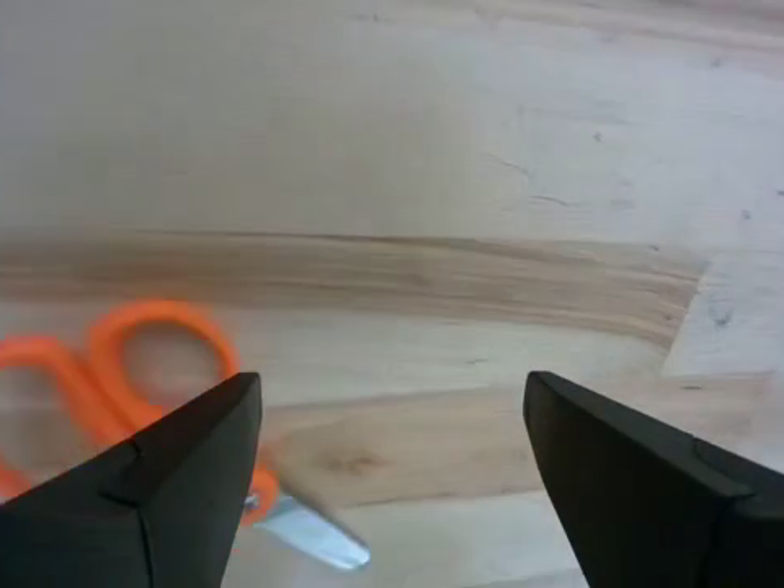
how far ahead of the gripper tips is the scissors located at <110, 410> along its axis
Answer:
Looks like 1.1 centimetres.
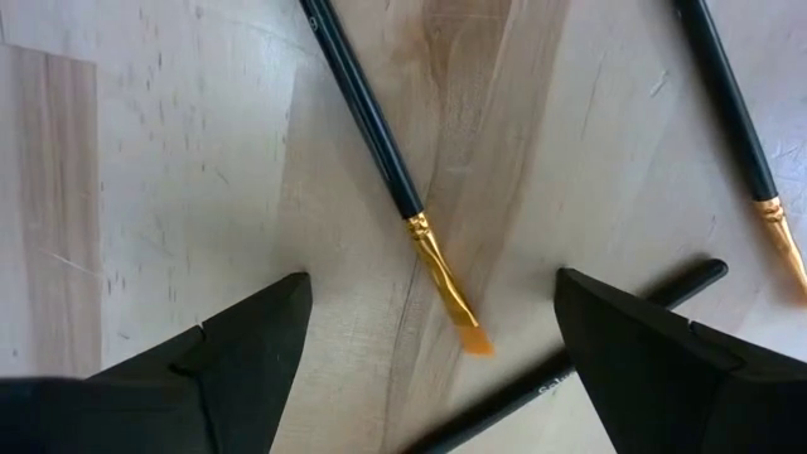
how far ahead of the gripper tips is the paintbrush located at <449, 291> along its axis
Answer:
Looks like 0.5 centimetres.
